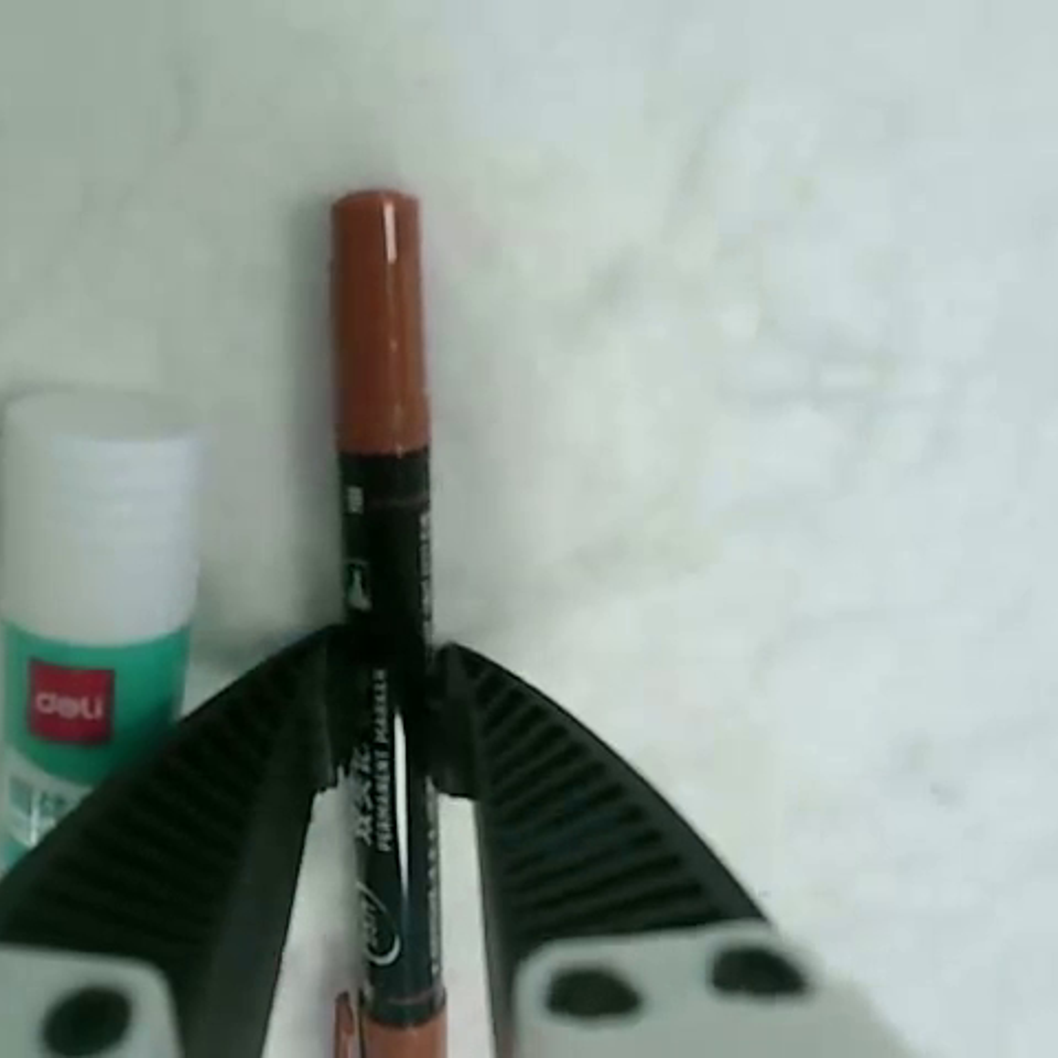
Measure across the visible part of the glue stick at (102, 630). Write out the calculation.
Real size ≈ 2.1 cm
Opposite edges: (4, 629), (189, 632)
Apparent size = √((189 − 4)² + (632 − 629)²) = 185 px
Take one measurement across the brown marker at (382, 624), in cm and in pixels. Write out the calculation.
Real size ≈ 1.1 cm
Opposite edges: (347, 625), (431, 623)
Apparent size = √((431 − 347)² + (625 − 623)²) = 84 px
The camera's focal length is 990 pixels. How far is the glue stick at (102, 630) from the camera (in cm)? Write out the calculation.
Distance from the camera = focal length × real size ÷ apparent size = 990 × 2.1 ÷ 185 = 11.2 cm
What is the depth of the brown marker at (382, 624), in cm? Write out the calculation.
Distance from the camera = focal length × real size ÷ apparent size = 990 × 1.1 ÷ 84 = 13.0 cm
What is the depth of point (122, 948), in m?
0.085
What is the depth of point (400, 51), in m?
0.110
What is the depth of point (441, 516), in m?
0.132
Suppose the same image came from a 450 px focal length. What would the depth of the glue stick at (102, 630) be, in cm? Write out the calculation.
Distance from the camera = focal length × real size ÷ apparent size = 450 × 2.1 ÷ 185 = 5.1 cm
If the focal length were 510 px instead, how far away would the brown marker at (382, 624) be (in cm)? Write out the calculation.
Distance from the camera = focal length × real size ÷ apparent size = 510 × 1.1 ÷ 84 = 6.7 cm
